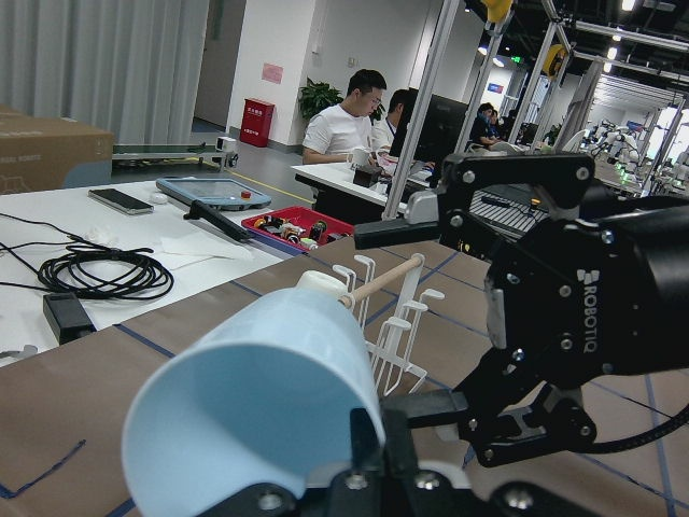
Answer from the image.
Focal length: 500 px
The nearer to the camera, of point column 83, row 318 and point column 24, row 60, is point column 83, row 318.
Along the camera's viewing axis, point column 581, row 435 is 24.1 cm out.
From the look of it, point column 114, row 299 is 87.5 cm from the camera.
